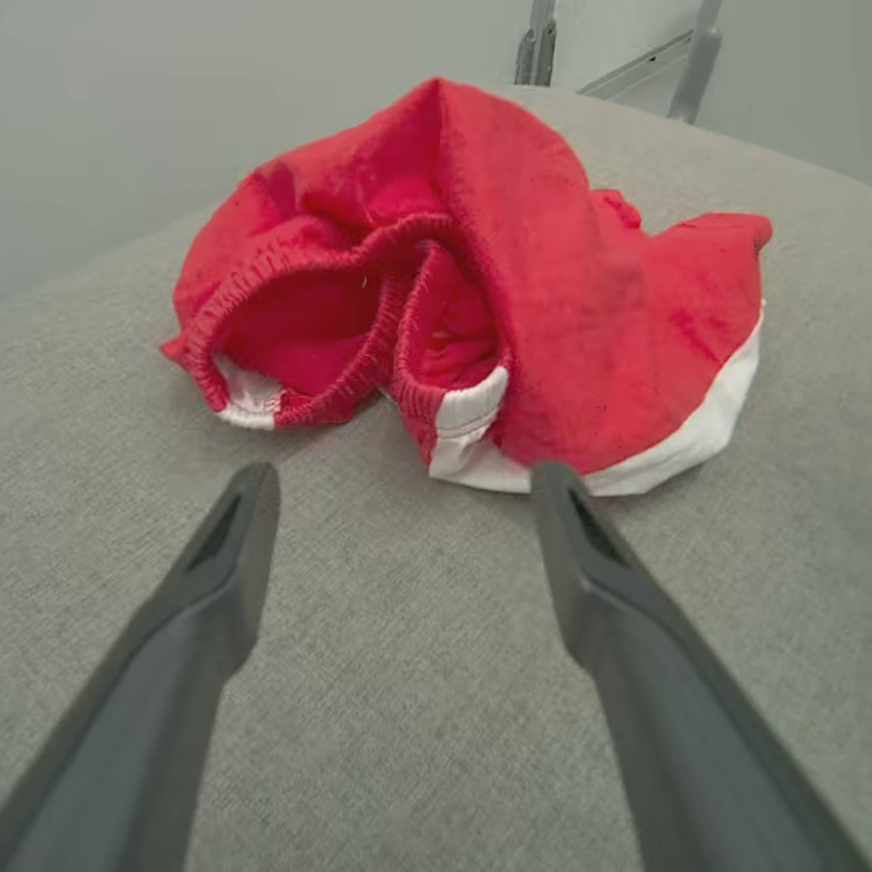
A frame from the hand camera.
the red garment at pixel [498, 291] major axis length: 22 centimeters
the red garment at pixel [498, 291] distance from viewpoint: 19 centimeters
